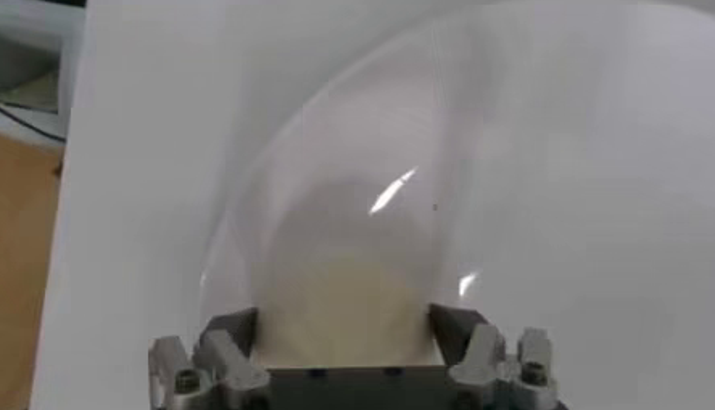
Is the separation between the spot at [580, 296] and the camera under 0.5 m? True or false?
true
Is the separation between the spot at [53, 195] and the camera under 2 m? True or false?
true
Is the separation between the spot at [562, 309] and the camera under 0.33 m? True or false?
true
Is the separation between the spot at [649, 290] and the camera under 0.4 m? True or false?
true
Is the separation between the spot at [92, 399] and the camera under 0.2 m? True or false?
false
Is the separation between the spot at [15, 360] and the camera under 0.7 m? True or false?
false
